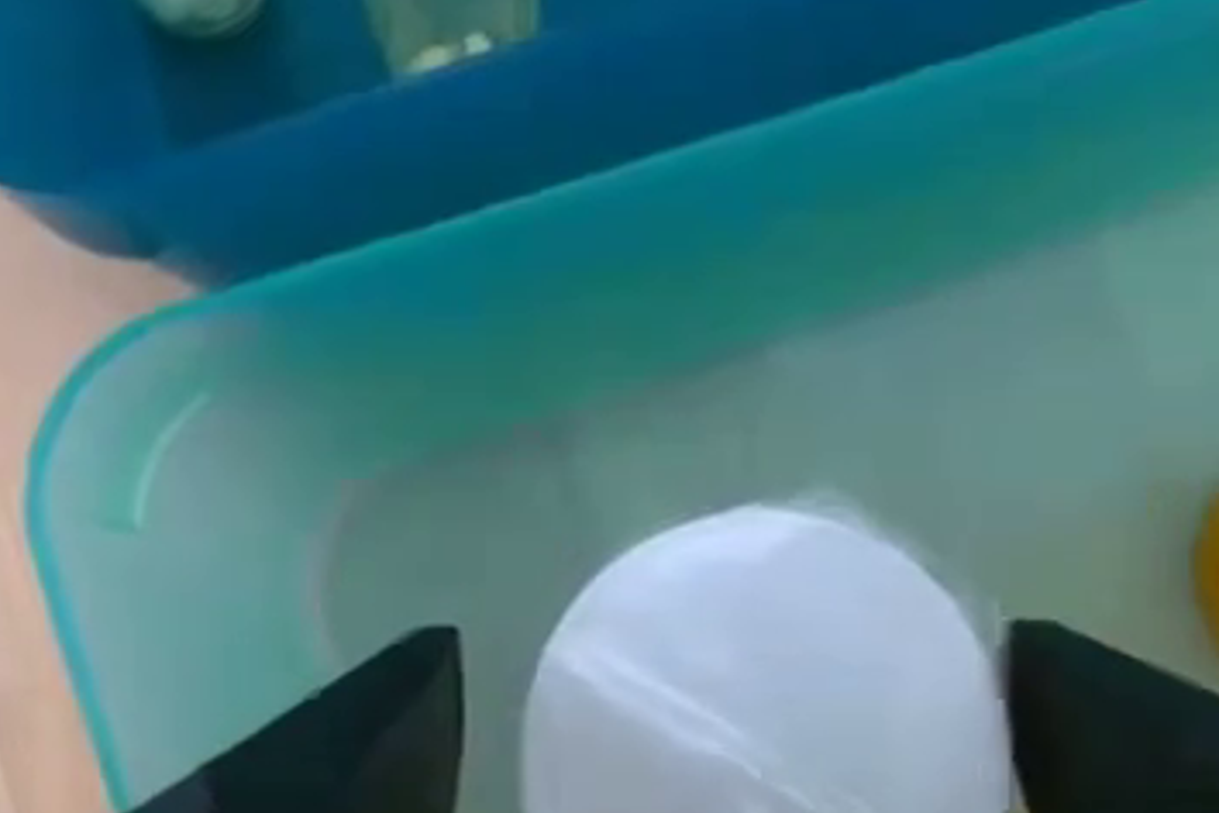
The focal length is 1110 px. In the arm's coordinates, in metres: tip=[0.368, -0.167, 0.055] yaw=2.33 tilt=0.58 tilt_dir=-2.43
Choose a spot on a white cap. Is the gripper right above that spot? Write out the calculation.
White cap: at (762, 749)
Where the gripper would land: (754, 673)
Error right in the picture ≈ -0.001 m
Error up in the picture ≈ -0.006 m
Picture right, in the arm's axes = (cos(yaw), sin(yaw)) = (cos(2.33), sin(2.33)) = (-0.688, 0.725)
Picture up, in the arm's axes = (-sin(yaw), cos(yaw)) = (-0.725, -0.688)
Move = error right × picture right + error up × picture up = -0.001 × (-0.688, 0.725) + (-0.006) × (-0.725, -0.688) = (0.005, 0.003) m
Goal = tip + move = (0.368, -0.167) + (0.005, 0.003) = (0.373, -0.164) m
Distance to move = √(0.005² + 0.003²) = 0.006 m
Lined up (within 0.02 m)? 0.006 < 0.02, so yes
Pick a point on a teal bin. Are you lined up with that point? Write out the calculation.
Teal bin: at (1058, 273)
Where the gripper would land: (754, 673)
Error right in the picture ≈ 0.059 m
Error up in the picture ≈ 0.069 m
Picture right, in the arm's axes = (cos(yaw), sin(yaw)) = (cos(2.33), sin(2.33)) = (-0.688, 0.725)
Picture up, in the arm's axes = (-sin(yaw), cos(yaw)) = (-0.725, -0.688)
Move = error right × picture right + error up × picture up = 0.059 × (-0.688, 0.725) + 0.069 × (-0.725, -0.688) = (-0.091, -0.005) m
Goal = tip + move = (0.368, -0.167) + (-0.091, -0.005) = (0.277, -0.172) m
Distance to move = √((-0.091)² + (-0.005)²) = 0.091 m
Lined up (within 0.02 m)? 0.091 ≥ 0.02, so no
